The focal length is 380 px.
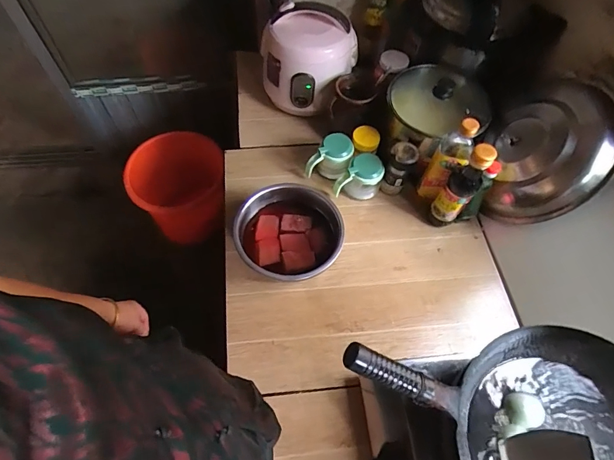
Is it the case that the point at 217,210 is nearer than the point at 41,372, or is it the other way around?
the point at 41,372

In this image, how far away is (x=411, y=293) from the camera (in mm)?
813

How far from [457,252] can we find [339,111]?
42.0 cm

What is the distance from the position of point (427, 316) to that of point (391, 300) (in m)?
0.078

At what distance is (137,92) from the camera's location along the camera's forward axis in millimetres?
1282

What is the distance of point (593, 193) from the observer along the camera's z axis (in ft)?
2.376

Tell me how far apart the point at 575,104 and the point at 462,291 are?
0.430 m

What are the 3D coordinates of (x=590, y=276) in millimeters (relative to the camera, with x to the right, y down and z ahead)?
(518, 85, 726)

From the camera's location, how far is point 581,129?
0.719m

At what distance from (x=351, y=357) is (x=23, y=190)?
5.872 ft

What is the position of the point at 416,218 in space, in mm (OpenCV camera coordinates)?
(256, -27, 912)

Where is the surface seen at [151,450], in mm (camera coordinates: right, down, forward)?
(-100, 140, 237)

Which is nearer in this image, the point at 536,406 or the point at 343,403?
the point at 536,406

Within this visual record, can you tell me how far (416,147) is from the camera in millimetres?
841

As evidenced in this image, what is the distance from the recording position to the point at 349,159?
879 millimetres

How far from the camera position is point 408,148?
0.830 meters

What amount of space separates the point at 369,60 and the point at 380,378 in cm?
84.2

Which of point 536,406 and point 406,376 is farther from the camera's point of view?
point 536,406

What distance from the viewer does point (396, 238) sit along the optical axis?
2.874 ft

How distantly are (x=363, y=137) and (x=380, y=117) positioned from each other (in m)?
0.059

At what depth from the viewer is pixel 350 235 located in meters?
0.870

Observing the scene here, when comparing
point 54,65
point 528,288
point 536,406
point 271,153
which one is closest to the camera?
point 536,406

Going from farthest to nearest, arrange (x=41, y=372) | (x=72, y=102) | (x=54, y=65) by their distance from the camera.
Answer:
(x=72, y=102) > (x=54, y=65) > (x=41, y=372)
